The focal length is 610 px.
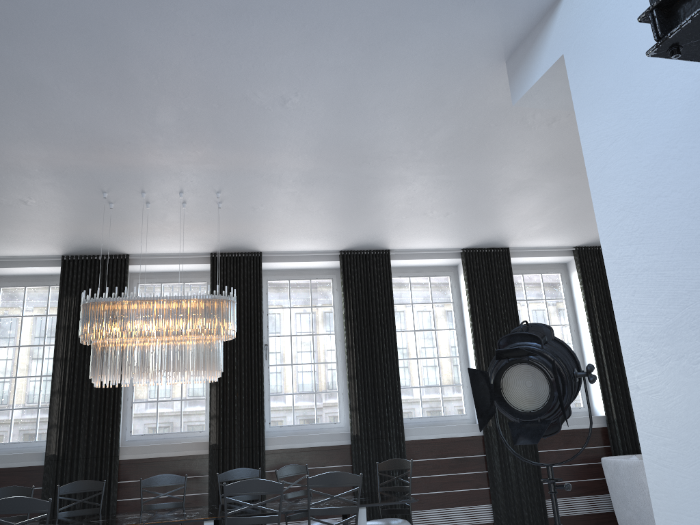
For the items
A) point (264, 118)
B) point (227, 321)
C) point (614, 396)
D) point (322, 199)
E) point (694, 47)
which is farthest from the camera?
point (614, 396)

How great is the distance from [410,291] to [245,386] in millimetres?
2389

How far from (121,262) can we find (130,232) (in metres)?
0.89

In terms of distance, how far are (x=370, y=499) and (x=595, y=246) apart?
471 centimetres

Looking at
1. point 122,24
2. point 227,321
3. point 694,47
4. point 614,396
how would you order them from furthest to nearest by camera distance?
point 614,396, point 227,321, point 122,24, point 694,47

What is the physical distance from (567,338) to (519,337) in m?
6.22

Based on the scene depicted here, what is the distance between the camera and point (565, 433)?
23.3ft

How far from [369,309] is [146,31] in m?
4.61

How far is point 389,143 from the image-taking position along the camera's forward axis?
4656 mm

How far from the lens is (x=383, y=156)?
16.0 feet

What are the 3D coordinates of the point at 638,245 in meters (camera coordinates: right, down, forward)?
(1.22, 0.03, 2.57)

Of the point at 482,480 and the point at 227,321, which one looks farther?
the point at 482,480

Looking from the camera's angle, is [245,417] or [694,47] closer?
[694,47]

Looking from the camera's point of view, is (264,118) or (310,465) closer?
(264,118)

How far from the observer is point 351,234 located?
22.1 feet

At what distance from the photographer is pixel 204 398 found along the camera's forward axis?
6987 millimetres

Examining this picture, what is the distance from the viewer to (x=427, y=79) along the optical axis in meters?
3.84

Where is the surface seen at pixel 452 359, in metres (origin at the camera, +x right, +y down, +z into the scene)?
(1.28, 1.52, 7.56)

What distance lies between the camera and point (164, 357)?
487 centimetres

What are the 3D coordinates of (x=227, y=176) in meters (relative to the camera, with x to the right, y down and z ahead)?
(-1.02, -0.52, 5.05)

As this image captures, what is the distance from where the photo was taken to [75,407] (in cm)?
639

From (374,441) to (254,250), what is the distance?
8.41 feet

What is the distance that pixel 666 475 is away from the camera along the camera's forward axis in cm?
240
